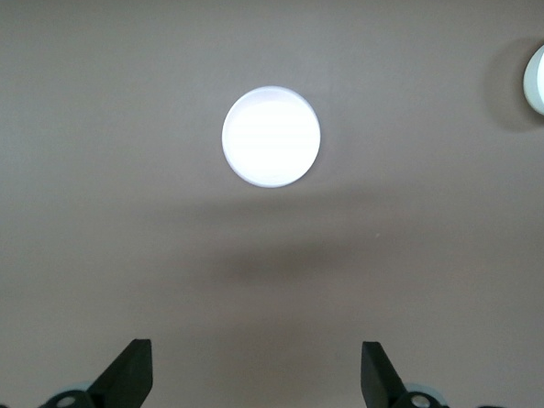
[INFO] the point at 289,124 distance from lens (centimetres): 48
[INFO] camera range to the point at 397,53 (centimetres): 46
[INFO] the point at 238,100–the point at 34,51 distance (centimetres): 27
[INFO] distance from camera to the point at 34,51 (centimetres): 47
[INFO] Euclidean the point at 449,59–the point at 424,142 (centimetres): 11
